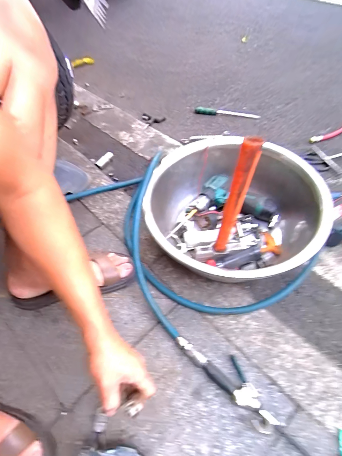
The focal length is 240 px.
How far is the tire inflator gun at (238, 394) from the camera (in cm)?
47.2
